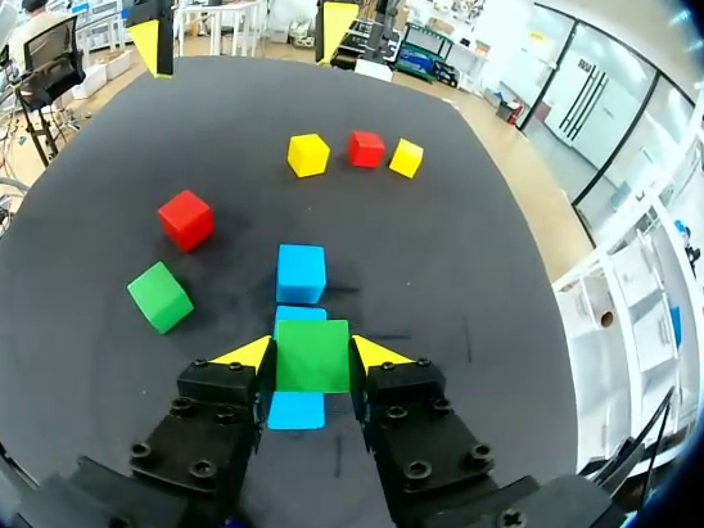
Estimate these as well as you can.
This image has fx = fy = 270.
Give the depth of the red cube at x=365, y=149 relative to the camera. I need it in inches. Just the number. 10.7
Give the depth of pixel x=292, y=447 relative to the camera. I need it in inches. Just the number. 5.4
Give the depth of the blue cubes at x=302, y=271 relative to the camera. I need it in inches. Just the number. 6.7
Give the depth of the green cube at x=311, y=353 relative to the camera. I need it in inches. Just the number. 4.0
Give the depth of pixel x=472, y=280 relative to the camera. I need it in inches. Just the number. 10.0
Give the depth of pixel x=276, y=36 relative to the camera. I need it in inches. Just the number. 100.0
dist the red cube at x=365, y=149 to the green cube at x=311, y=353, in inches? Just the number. 9.2
